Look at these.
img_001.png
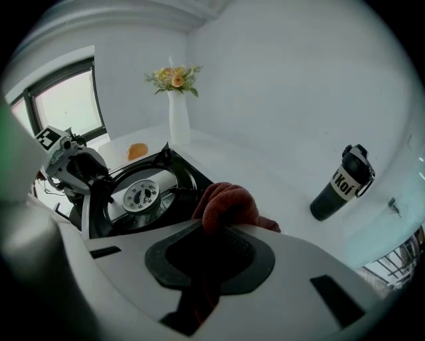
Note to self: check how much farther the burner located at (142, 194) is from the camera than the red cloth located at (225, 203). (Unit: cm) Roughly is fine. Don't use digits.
six centimetres
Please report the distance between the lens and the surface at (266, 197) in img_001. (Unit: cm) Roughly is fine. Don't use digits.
twenty-six centimetres
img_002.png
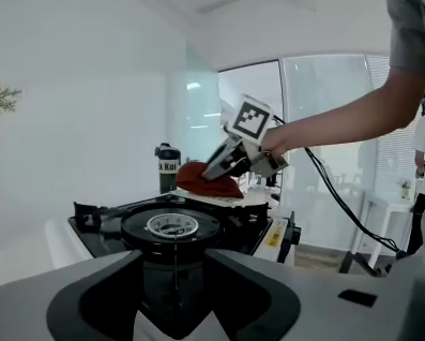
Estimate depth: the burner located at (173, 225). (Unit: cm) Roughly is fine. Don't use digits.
twenty-one centimetres
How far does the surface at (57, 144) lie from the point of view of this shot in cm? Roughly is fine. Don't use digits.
sixty-four centimetres
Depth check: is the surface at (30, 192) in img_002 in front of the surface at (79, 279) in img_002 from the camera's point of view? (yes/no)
no
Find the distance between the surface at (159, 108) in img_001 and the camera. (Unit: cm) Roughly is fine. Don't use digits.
one hundred one centimetres
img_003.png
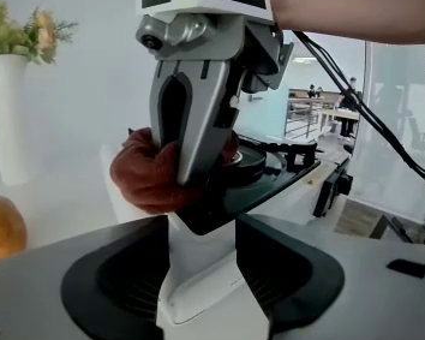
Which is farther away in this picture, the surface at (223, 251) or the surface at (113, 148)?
the surface at (113, 148)
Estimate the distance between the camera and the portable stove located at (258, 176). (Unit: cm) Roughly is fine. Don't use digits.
twenty-one centimetres
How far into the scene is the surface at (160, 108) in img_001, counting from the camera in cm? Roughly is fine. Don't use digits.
one hundred two centimetres
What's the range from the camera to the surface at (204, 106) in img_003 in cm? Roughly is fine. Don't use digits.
eleven centimetres
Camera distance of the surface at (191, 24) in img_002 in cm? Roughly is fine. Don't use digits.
one hundred seventy-two centimetres
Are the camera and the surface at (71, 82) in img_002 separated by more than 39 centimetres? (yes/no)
yes
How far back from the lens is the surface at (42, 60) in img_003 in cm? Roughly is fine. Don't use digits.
twenty-five centimetres
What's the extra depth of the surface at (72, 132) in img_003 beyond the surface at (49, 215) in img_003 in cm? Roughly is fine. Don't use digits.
seventeen centimetres
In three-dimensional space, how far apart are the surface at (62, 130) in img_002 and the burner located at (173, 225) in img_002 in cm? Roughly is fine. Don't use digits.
ninety-six centimetres
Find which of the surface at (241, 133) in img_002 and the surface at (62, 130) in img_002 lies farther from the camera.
the surface at (62, 130) in img_002
